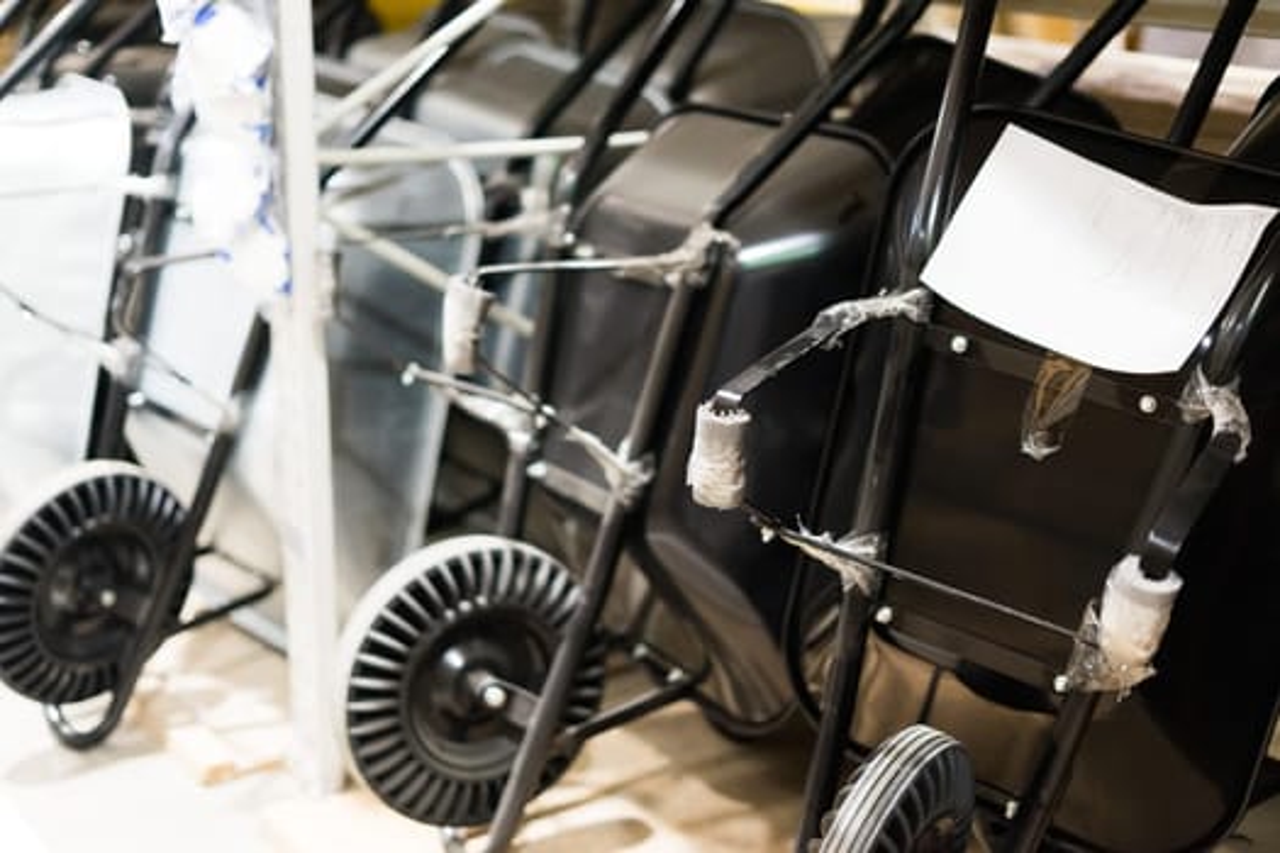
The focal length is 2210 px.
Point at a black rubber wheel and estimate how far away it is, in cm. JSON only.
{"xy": [444, 666], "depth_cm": 272.8}
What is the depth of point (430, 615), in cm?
269.6
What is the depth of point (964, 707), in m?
2.43
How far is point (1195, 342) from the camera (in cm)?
216.0
